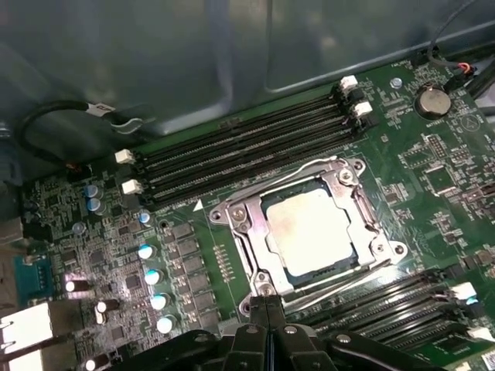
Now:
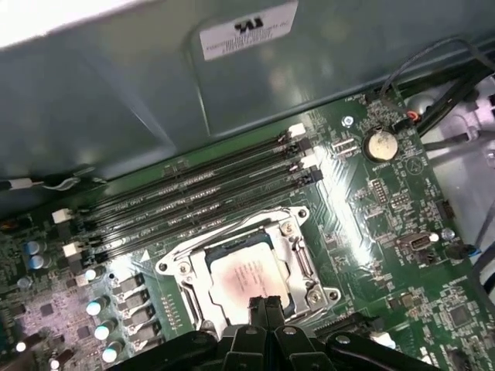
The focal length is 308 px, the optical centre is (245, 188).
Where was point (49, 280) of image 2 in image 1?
[102, 227]
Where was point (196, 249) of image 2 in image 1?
[251, 196]
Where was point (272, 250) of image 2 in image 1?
[330, 197]
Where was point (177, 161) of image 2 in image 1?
[232, 118]
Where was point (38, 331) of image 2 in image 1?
[86, 278]
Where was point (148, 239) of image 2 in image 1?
[202, 188]
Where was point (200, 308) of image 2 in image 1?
[255, 257]
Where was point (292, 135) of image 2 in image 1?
[345, 86]
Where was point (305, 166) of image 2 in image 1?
[359, 113]
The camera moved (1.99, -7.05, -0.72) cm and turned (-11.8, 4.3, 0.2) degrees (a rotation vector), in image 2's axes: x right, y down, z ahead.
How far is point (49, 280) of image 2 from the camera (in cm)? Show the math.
In image 1: (102, 227)
Lens distortion: small
Corrected for the turn = (102, 227) rotated by (11.8, -4.3, -0.2) degrees = (74, 164)
Parallax in y = 164 − 280 = -116 px
Pixels from centre = 164 − 188 = -24 px
Depth = (focal length × move down − pixels from centre × move ahead) ÷ parallax = (308 × (-7.05) − (-24) × (-0.72)) ÷ (-116) = (-2171.4 − 17.28) ÷ (-116) = -2188.68 ÷ (-116) = 18.9 cm
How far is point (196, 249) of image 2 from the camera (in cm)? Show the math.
In image 1: (251, 196)
Lens distortion: small
Corrected for the turn = (251, 196) rotated by (11.8, -4.3, -0.2) degrees = (228, 132)
Parallax in y = 132 − 249 = -117 px
Pixels from centre = 132 − 188 = -56 px
Depth = (focal length × move down − pixels from centre × move ahead) ÷ parallax = (308 × (-7.05) − (-56) × (-0.72)) ÷ (-117) = (-2171.4 − 40.32) ÷ (-117) = -2211.72 ÷ (-117) = 18.9 cm
